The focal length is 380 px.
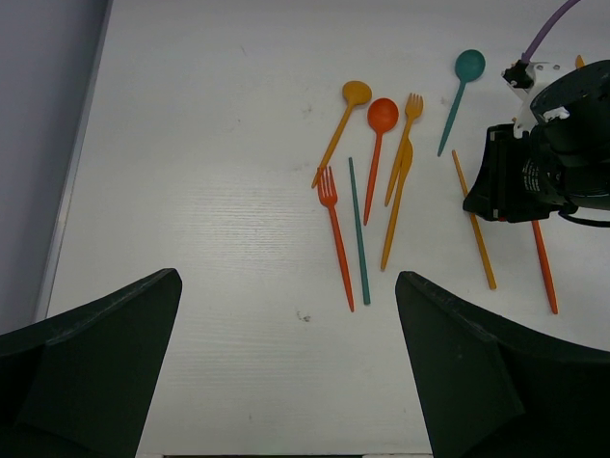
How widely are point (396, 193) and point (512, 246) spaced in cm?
15.7

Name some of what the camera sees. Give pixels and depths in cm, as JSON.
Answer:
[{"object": "teal stick", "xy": [358, 229], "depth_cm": 45.6}, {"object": "teal spoon", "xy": [468, 67], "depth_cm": 53.0}, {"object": "red fork", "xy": [330, 195], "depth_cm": 46.5}]

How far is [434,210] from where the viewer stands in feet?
1.553

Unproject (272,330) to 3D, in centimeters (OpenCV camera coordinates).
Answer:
(-3.6, 11.2, 41.5)

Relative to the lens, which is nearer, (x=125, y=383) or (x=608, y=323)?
(x=125, y=383)

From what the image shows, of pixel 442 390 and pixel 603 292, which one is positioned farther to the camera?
pixel 603 292

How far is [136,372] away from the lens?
0.110 m

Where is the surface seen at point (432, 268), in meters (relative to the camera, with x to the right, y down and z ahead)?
(0.152, 0.047, 0.450)

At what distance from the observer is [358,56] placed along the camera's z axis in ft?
1.763

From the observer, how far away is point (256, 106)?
0.501 meters

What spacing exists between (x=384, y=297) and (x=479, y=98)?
12.52 inches

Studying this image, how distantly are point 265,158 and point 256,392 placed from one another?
0.276 meters

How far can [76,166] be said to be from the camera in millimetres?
466

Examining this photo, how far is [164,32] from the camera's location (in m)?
0.528

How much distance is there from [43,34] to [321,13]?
0.364 m

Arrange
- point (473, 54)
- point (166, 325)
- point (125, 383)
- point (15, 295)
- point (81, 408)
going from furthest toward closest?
point (473, 54) → point (15, 295) → point (166, 325) → point (125, 383) → point (81, 408)

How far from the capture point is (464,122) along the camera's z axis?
516 millimetres

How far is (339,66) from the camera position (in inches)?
20.87
